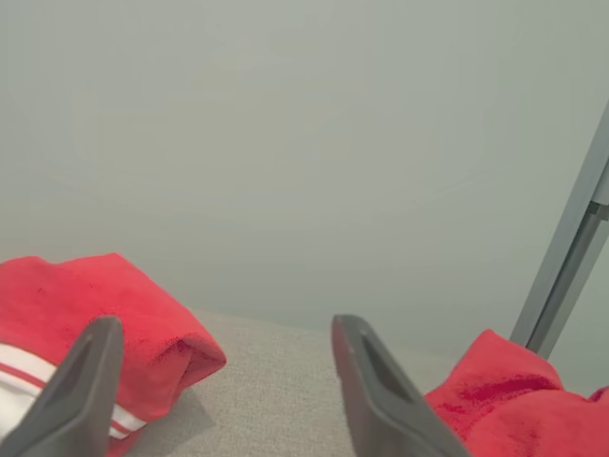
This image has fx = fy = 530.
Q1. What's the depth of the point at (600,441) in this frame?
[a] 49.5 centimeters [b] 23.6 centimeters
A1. [b]

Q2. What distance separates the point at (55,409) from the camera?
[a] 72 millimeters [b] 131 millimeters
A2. [a]

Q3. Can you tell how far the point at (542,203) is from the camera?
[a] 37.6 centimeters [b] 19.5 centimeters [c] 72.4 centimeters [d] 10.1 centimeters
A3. [c]

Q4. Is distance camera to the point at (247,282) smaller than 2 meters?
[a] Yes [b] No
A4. [a]

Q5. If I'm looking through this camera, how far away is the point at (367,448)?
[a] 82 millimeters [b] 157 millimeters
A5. [a]

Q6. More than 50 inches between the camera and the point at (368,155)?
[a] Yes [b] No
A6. [b]

